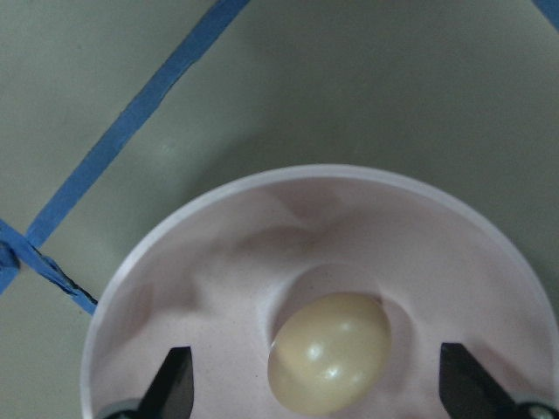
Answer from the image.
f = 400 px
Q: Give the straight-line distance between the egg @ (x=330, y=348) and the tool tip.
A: 7mm
